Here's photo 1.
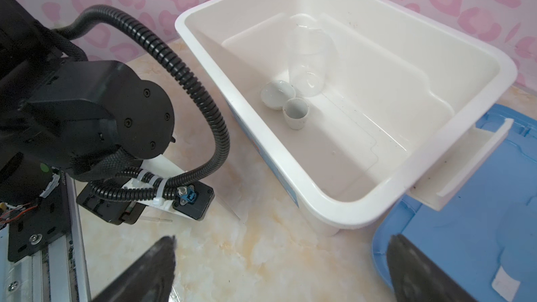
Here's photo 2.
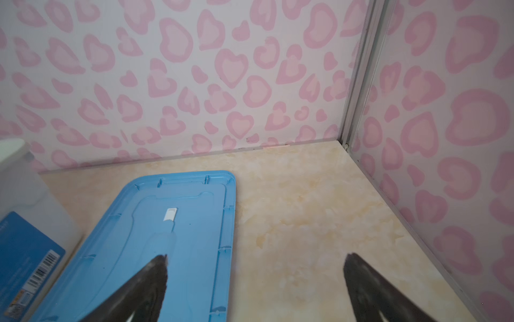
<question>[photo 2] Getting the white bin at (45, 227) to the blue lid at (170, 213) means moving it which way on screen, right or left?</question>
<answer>right</answer>
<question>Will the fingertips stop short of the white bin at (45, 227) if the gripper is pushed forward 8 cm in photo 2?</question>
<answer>yes</answer>
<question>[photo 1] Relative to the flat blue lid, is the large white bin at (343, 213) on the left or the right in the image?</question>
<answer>left</answer>
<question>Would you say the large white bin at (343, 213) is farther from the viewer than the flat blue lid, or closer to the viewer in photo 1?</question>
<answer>closer</answer>
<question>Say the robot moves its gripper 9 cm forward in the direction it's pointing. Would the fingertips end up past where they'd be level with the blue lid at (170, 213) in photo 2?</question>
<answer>no</answer>
